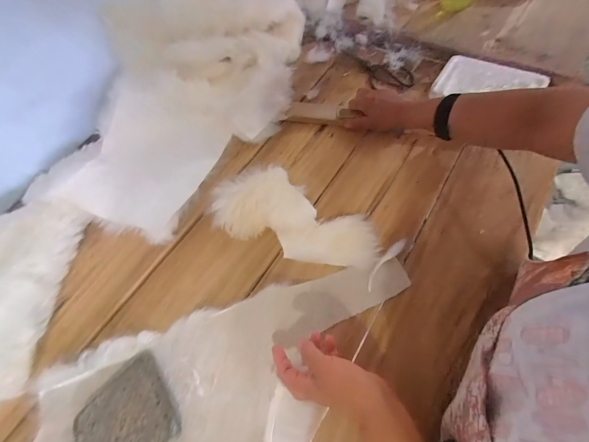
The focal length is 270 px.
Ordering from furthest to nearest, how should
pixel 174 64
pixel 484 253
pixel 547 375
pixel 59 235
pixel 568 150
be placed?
pixel 174 64 → pixel 59 235 → pixel 484 253 → pixel 568 150 → pixel 547 375

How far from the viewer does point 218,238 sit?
486 millimetres

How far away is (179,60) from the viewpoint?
0.601m

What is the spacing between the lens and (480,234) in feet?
1.450

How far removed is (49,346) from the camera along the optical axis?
1.484ft

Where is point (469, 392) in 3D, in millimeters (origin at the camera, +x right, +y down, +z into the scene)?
(167, 164, 257)

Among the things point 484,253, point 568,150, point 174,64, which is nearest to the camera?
point 568,150

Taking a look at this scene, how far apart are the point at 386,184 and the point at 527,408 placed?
1.239ft

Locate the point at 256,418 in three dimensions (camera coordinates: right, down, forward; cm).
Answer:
(-5.1, 26.3, 35.9)

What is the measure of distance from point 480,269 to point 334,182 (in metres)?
0.279

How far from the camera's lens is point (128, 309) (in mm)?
459

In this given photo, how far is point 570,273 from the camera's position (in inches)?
8.93

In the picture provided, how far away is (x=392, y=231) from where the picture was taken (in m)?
0.455

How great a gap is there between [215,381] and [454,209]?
18.53 inches

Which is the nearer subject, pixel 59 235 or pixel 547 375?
pixel 547 375

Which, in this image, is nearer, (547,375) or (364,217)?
(547,375)

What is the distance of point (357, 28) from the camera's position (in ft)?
2.389

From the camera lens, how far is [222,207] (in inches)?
19.72

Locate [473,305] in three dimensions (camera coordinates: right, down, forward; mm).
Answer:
(266, 125, 401)

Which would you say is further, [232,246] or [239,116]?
[239,116]

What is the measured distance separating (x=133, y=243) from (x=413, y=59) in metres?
0.766

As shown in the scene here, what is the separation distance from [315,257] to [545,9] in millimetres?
824

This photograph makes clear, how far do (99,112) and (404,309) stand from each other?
74.6 centimetres
